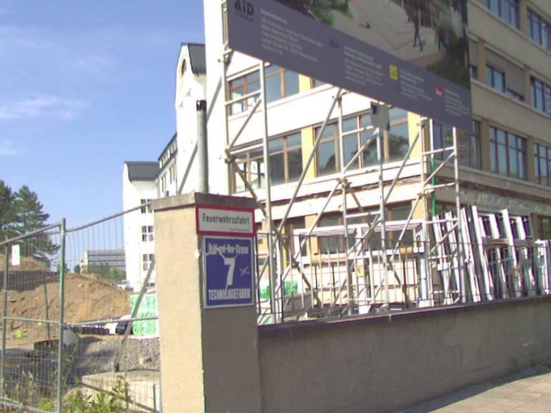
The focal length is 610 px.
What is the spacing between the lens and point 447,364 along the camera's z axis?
22.3ft

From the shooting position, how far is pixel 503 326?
795 cm

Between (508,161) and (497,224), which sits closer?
(497,224)

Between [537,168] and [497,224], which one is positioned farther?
[537,168]

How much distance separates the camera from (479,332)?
292 inches

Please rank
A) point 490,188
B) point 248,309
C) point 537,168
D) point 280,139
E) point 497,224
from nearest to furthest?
point 248,309 < point 497,224 < point 490,188 < point 280,139 < point 537,168

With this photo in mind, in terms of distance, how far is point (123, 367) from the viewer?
392 inches

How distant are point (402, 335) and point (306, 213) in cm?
2363

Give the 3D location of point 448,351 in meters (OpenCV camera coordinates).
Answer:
(1.93, 1.59, 6.85)

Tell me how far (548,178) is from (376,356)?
3482cm

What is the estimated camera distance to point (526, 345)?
8.46 meters

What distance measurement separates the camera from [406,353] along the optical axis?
20.1ft

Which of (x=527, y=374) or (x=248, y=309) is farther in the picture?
(x=527, y=374)

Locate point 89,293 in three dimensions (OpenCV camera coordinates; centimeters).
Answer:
(-789, 356, 2545)

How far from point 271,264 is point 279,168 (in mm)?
33327

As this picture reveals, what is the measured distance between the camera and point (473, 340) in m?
7.33

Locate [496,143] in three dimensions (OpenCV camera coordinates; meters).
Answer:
(11.04, -2.99, 31.80)

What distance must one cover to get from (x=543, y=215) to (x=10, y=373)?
32594mm

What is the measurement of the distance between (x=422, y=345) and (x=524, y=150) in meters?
31.0

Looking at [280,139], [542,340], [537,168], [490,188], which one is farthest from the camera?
[537,168]

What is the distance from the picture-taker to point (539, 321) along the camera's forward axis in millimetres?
8869

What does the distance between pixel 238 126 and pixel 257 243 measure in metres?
1.77

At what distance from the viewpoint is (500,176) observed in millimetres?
31136
